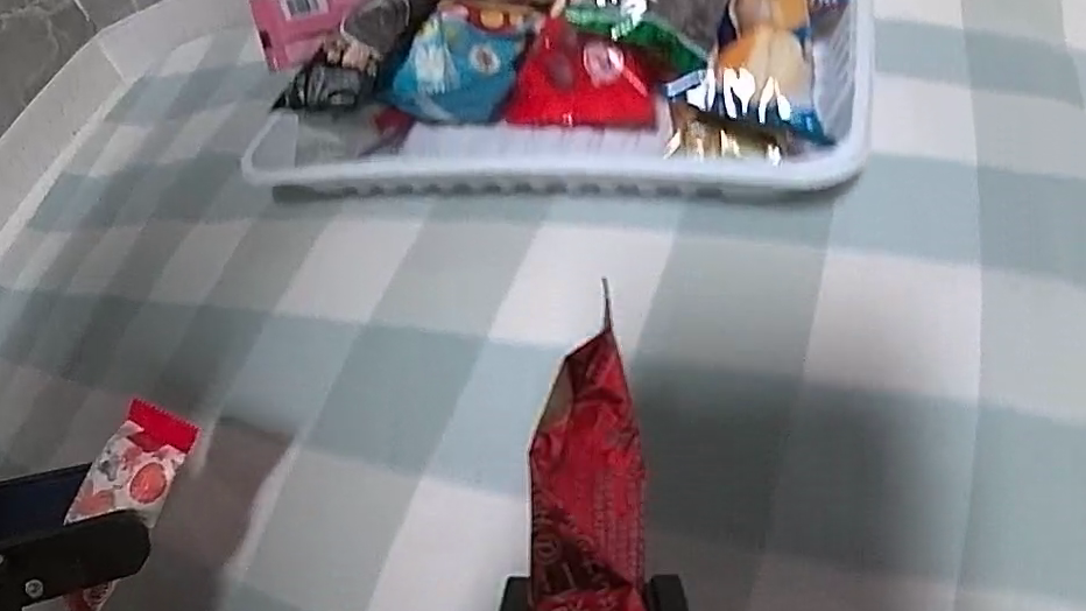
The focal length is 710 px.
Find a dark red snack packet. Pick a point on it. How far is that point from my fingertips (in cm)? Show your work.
Where the fingertips would meet: at (594, 602), depth ~ 12.9 cm
Dark red snack packet: at (589, 478), depth ~ 10.9 cm
Ahead = object depth - fingertip depth = 10.9 - 12.9 = -2.0 cm
Right of the fingertips ~ -0.1 cm
Down from the fingertips ~ -2.5 cm
Total distance = sqrt(ahead**2 + right**2 + down**2) = sqrt((-2.0)**2 + (-0.1)**2 + (-2.5)**2) = 3.2 cm
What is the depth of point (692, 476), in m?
0.196
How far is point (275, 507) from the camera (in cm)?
22.7
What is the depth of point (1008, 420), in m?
0.177
